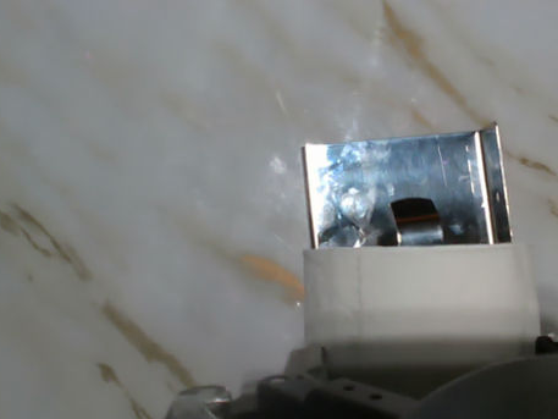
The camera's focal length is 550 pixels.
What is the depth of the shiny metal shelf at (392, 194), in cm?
29.2
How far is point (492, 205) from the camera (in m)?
0.293
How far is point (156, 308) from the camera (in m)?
0.289
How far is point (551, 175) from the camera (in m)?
0.297
